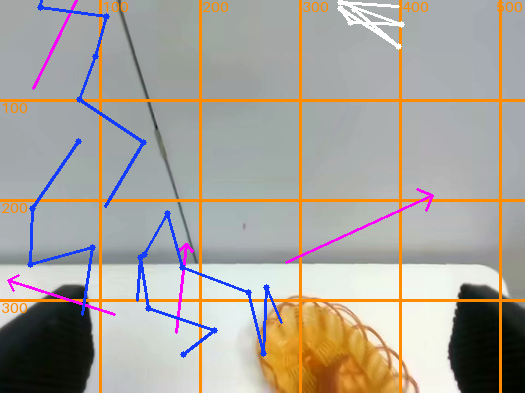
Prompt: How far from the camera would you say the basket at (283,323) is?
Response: around 21.8 inches

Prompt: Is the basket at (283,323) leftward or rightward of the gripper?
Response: right

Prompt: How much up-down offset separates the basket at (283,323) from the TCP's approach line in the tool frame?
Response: 10.6 inches down

